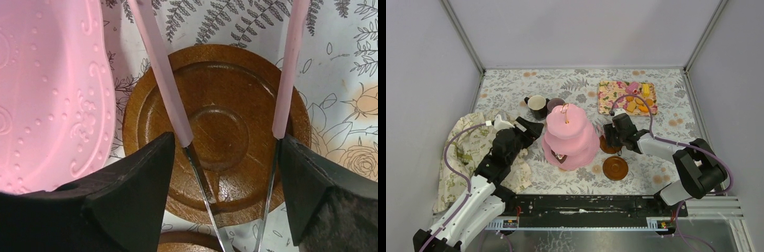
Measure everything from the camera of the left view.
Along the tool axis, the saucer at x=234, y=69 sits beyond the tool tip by 2.8 cm.
